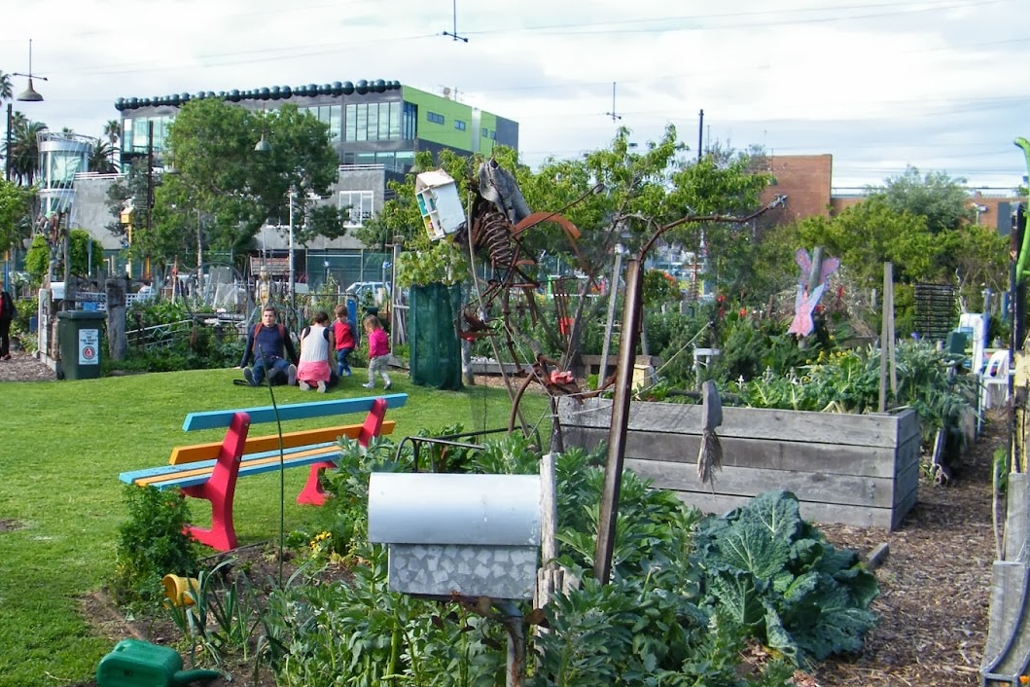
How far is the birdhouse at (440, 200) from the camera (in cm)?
696.1
